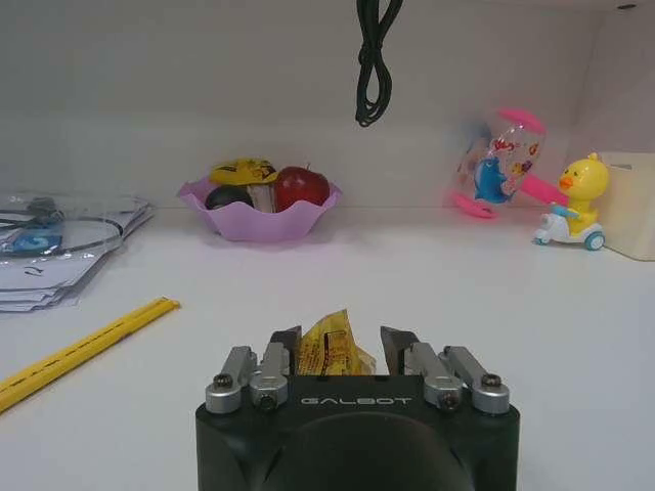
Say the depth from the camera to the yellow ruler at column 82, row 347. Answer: 11.0 in
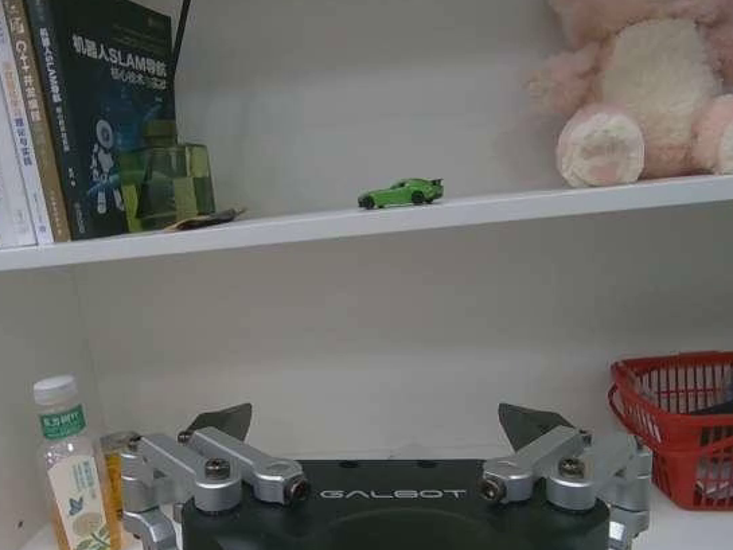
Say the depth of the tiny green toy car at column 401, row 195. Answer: 19.5 in
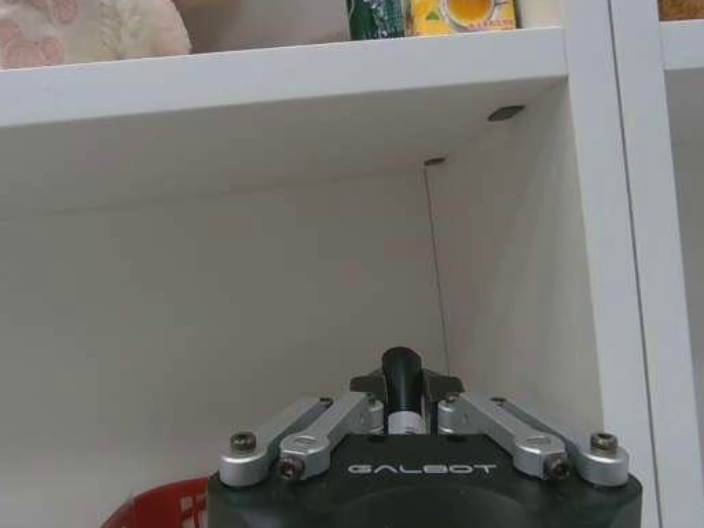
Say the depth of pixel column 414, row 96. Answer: 7.6 in
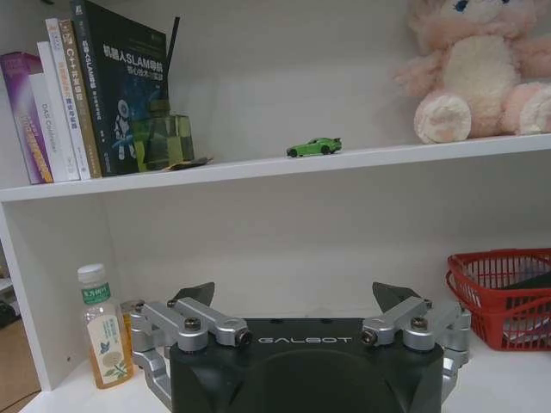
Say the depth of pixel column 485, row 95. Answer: 19.2 in
